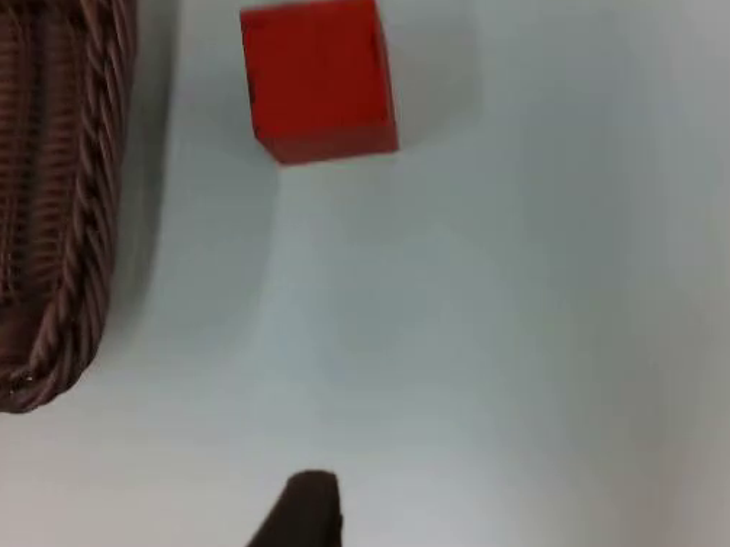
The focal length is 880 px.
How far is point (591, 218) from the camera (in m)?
0.351
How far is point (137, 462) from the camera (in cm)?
35.9
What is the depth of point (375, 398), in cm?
35.2
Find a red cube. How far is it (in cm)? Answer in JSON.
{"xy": [320, 95], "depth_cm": 31.7}
